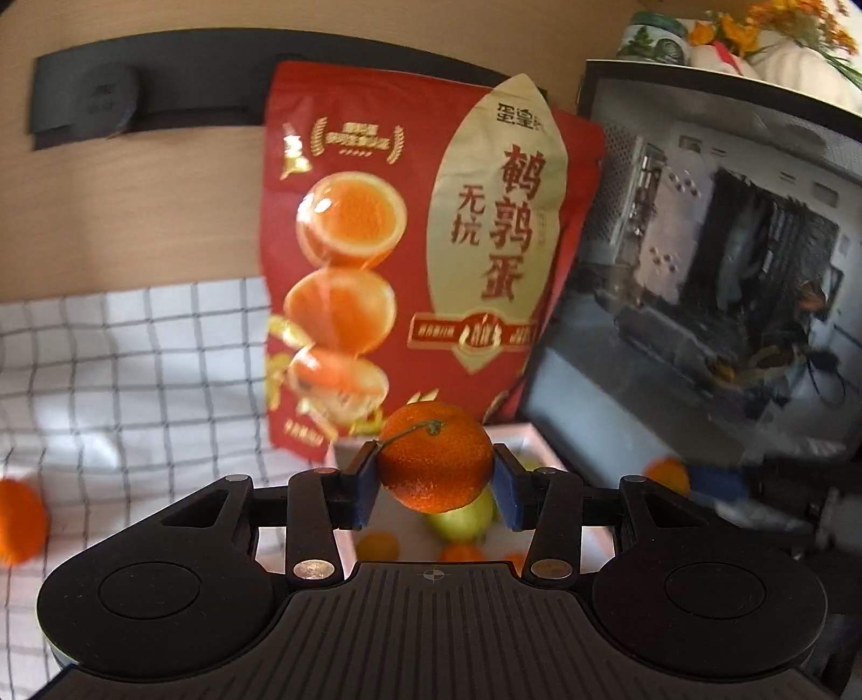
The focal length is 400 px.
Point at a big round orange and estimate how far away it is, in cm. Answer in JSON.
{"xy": [435, 457], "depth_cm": 12.5}
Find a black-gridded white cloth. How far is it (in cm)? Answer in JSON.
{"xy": [133, 397], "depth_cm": 29.7}
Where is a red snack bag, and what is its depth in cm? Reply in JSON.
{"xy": [423, 210], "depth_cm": 27.7}
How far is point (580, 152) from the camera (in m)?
0.292
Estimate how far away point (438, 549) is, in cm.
31.4
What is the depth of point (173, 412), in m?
0.318
